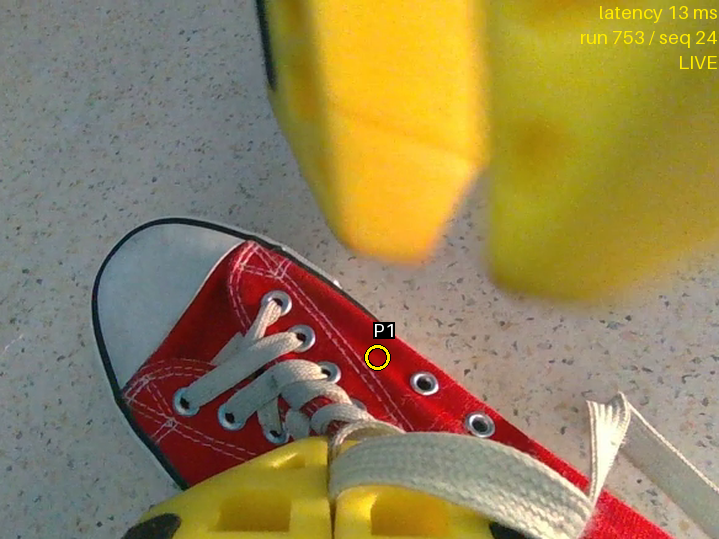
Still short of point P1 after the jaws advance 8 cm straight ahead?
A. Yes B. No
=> B
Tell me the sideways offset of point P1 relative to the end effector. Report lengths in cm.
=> right 1.3 cm
